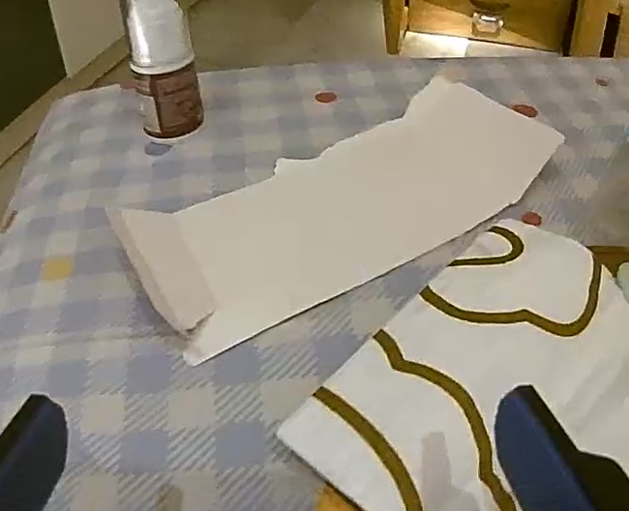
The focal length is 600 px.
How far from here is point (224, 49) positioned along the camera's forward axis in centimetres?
138.1

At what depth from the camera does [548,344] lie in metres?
0.17

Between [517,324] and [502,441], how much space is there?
7.0cm

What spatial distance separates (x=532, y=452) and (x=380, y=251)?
14.8 cm

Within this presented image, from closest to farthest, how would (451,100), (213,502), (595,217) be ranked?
(213,502) < (595,217) < (451,100)

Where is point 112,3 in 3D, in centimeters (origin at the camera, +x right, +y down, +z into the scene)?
(-46.5, -58.9, 124.5)

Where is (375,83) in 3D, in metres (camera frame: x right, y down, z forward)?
(0.037, -0.103, 0.346)

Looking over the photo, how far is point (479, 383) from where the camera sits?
0.16 metres

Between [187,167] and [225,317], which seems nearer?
[225,317]

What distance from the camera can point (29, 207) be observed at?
0.27 m

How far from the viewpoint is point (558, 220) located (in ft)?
0.83

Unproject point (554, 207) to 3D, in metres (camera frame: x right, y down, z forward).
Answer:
(0.110, -0.022, 0.259)

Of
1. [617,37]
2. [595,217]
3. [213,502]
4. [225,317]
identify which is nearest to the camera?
[213,502]

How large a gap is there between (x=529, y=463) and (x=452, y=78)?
296mm

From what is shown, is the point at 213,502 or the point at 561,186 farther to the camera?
the point at 561,186

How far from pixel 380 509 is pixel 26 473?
8.9 centimetres

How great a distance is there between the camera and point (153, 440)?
0.18 meters

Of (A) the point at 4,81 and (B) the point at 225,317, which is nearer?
(B) the point at 225,317

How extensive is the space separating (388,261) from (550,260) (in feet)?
0.22

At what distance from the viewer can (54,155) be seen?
308mm

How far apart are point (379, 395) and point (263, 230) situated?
0.11m

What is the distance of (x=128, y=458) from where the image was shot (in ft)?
0.57

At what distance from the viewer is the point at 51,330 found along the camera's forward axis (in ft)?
0.69
